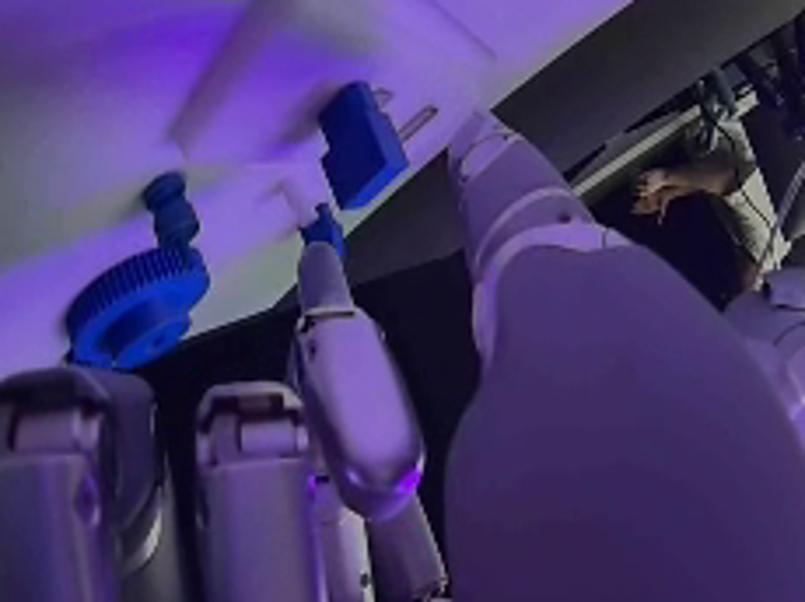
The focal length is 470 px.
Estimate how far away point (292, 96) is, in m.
0.12
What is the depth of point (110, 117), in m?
0.09
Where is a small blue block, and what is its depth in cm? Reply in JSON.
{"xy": [365, 148], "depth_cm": 12.6}
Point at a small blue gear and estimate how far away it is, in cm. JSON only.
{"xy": [134, 313], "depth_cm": 15.4}
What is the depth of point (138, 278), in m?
0.15
